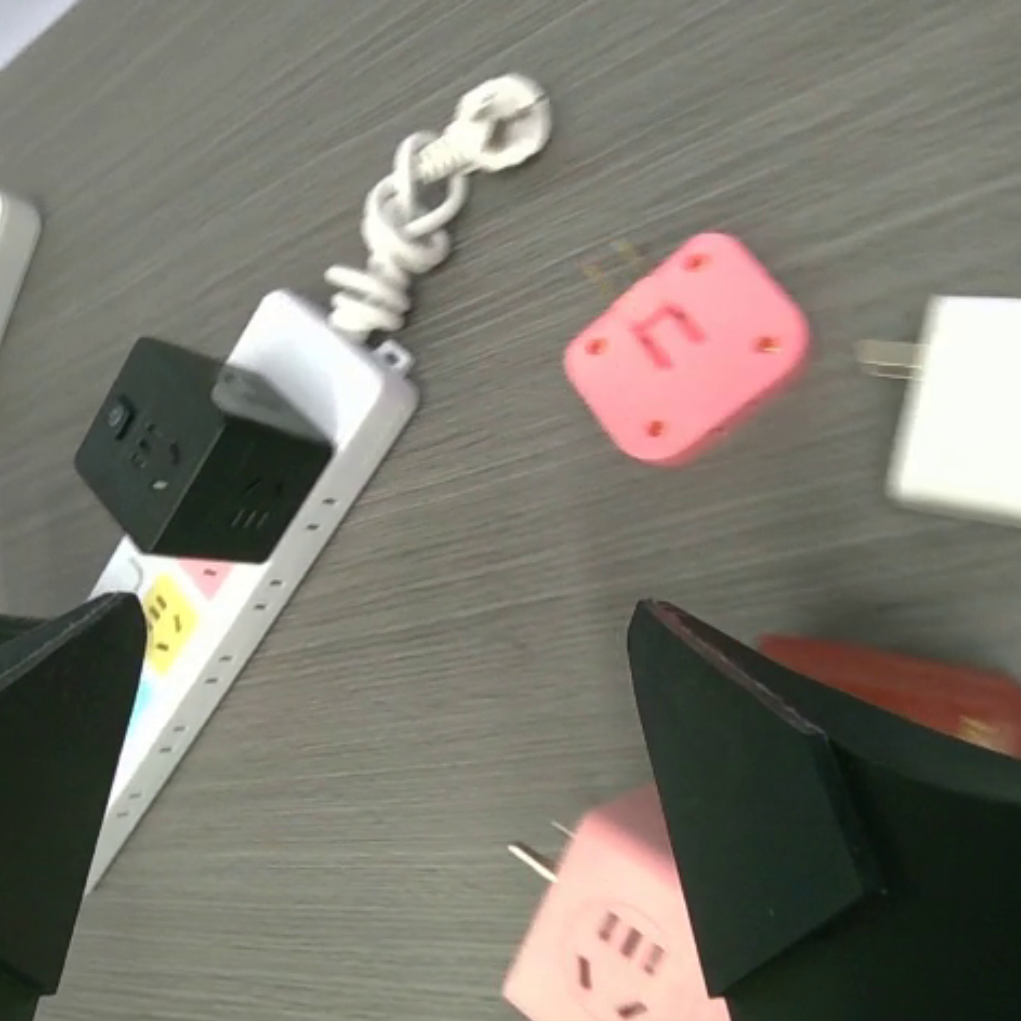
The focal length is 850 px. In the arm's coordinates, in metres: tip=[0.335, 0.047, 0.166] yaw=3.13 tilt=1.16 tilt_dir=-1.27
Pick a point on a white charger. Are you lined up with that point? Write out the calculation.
White charger: at (991, 427)
Spot straight below the gripper: (659, 650)
Offset right in the image ≈ 0.094 m
Offset up in the image ≈ 0.051 m
Image right, in the arm's axes = (cos(yaw), sin(yaw)) = (cos(3.13), sin(3.13)) = (-1.000, 0.012)
Image up, in the arm's axes = (-sin(yaw), cos(yaw)) = (-0.012, -1.000)
Move = offset right × image right + offset up × image up = 0.094 × (-1.000, 0.012) + 0.051 × (-0.012, -1.000) = (-0.095, -0.050) m
Target = tip + move = (0.335, 0.047) + (-0.095, -0.050) = (0.240, -0.003) m
Length of the move = √((-0.095)² + (-0.050)²) = 0.107 m
Lined up (within 0.02 m)? 0.107 ≥ 0.02, so no
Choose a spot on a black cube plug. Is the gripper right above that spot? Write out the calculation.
Black cube plug: at (200, 455)
Spot straight below the gripper: (659, 650)
Offset right in the image ≈ -0.119 m
Offset up in the image ≈ 0.062 m
Image right, in the arm's axes = (cos(yaw), sin(yaw)) = (cos(3.13), sin(3.13)) = (-1.000, 0.012)
Image up, in the arm's axes = (-sin(yaw), cos(yaw)) = (-0.012, -1.000)
Move = offset right × image right + offset up × image up = -0.119 × (-1.000, 0.012) + 0.062 × (-0.012, -1.000) = (0.118, -0.063) m
Target = tip + move = (0.335, 0.047) + (0.118, -0.063) = (0.453, -0.016) m
Length of the move = √(0.118² + (-0.063)²) = 0.134 m
Lined up (within 0.02 m)? 0.134 ≥ 0.02, so no
